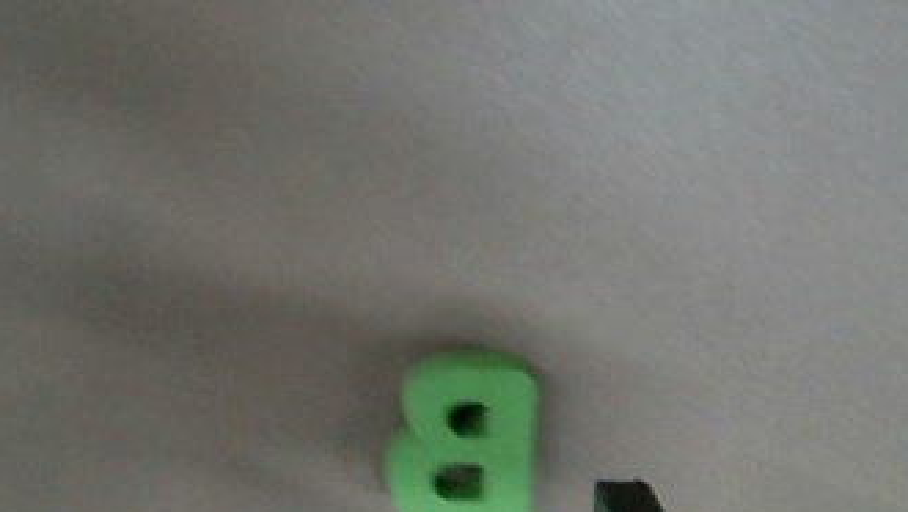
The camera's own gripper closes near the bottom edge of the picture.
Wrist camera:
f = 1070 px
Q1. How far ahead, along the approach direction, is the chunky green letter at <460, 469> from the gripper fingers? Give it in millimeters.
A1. roughly 26 mm

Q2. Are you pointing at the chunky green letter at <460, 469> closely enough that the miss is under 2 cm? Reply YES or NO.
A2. NO

